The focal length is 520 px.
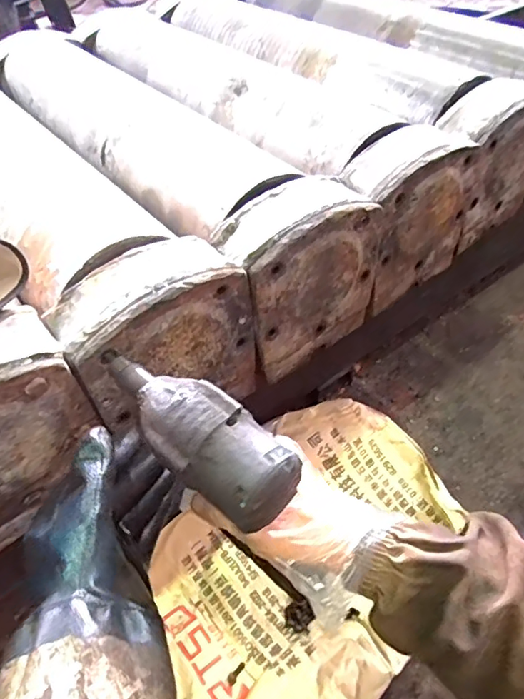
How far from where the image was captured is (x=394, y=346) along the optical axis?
1230mm

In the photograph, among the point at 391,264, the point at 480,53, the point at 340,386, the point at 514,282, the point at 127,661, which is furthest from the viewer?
the point at 514,282

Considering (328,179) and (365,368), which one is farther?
(365,368)

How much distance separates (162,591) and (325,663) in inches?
10.15

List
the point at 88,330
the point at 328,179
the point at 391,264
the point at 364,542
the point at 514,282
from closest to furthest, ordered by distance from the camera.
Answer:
the point at 364,542, the point at 88,330, the point at 328,179, the point at 391,264, the point at 514,282

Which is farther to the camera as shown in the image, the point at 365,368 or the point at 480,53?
the point at 365,368

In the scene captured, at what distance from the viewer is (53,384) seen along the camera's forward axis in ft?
1.259

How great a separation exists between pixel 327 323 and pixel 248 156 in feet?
0.648

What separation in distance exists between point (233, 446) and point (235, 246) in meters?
0.208

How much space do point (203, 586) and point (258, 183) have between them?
23.84 inches

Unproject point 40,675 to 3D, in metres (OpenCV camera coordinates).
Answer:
(-0.116, 0.170, 0.270)

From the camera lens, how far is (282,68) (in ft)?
2.467

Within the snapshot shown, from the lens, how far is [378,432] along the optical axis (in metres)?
0.937

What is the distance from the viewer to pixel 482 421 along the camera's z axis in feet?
3.432

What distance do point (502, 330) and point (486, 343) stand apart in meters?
0.094

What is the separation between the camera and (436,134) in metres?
0.587

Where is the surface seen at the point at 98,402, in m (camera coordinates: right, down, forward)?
(-0.133, 0.043, 0.421)

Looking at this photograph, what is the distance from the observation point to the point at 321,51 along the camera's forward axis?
73.3 centimetres

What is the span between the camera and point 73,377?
397 millimetres

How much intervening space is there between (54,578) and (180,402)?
0.129 metres

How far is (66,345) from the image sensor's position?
394mm

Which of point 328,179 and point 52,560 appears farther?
point 328,179

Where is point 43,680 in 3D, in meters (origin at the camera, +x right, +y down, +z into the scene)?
(-0.113, 0.171, 0.267)
